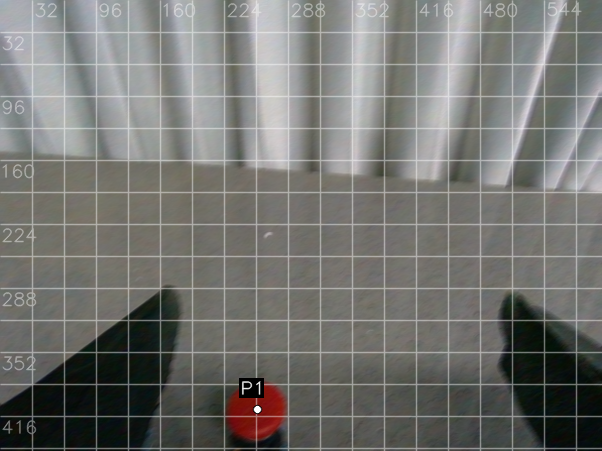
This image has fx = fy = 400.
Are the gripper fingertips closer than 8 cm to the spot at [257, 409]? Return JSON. {"value": false}
